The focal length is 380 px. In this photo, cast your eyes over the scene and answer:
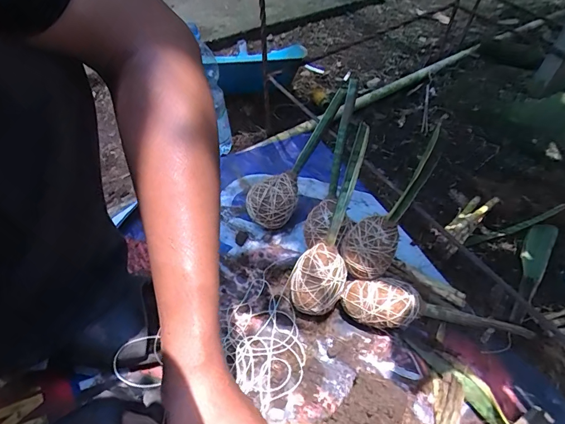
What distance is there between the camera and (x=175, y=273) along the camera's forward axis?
24.0cm

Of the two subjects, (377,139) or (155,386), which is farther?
(377,139)

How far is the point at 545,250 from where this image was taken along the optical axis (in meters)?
0.599

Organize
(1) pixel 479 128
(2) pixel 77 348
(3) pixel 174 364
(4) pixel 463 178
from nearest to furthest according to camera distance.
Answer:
1. (3) pixel 174 364
2. (2) pixel 77 348
3. (4) pixel 463 178
4. (1) pixel 479 128

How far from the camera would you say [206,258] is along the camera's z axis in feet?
0.828

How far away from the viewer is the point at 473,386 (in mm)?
468

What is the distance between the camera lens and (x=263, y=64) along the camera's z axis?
655mm

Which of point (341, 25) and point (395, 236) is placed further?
point (341, 25)

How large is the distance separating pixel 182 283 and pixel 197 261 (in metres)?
0.017

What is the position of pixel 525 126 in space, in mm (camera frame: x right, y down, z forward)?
(479, -168, 756)

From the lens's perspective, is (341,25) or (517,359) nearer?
(517,359)

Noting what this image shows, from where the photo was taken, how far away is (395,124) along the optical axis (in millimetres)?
817

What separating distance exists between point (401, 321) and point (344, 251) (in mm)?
114

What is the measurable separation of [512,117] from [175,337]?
80.2 centimetres

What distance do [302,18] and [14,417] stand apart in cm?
109.4

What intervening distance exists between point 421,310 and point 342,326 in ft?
0.353

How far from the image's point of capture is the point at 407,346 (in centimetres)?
51.0

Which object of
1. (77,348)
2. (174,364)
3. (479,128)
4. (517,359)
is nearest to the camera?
(174,364)

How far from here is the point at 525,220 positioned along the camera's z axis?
2.109 feet

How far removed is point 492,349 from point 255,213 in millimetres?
375

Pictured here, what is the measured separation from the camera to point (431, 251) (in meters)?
0.607

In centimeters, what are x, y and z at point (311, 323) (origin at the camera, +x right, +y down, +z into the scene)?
(4.0, 15.5, 52.8)

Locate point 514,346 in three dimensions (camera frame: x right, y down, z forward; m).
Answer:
(0.308, 0.178, 0.508)
